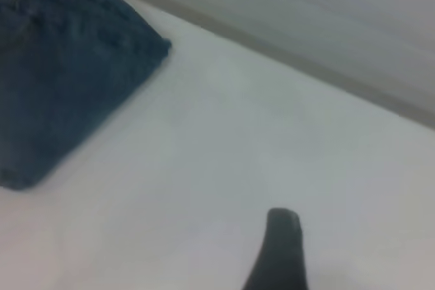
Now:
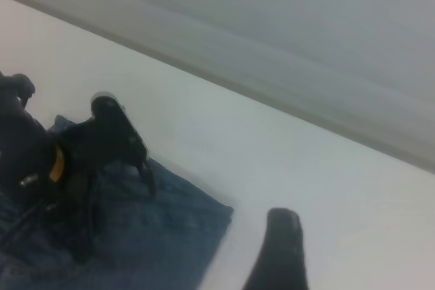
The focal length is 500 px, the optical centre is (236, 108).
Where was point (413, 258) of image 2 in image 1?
[416, 226]
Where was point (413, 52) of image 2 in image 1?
[431, 3]
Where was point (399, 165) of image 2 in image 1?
[406, 125]
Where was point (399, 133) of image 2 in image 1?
[409, 89]
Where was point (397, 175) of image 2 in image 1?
[404, 136]
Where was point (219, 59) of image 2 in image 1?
[215, 4]
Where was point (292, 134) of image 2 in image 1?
[292, 91]
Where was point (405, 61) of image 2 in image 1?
[422, 13]
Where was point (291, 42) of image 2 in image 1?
out of view
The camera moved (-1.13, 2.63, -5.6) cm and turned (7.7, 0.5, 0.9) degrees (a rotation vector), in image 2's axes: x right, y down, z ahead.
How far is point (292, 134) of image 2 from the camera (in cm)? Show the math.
Match in image 1: (292, 91)
Lens distortion: small
Corrected for the turn = (292, 91) rotated by (-7.7, -0.5, -0.9) degrees = (288, 158)
Parallax in y = 158 - 134 = 24 px
Pixels from centre = 158 - 108 = 50 px
Depth = (focal length * move down - pixels from centre * move ahead) / parallax = (500 * 2.63 - 50 * (-5.6)) / 24 = (1315 - (-280)) / 24 = 1595 / 24 = 66.5 cm
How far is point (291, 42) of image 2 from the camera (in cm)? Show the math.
Match in image 1: out of view, so can't triangulate
Depth ~ 67.4 cm
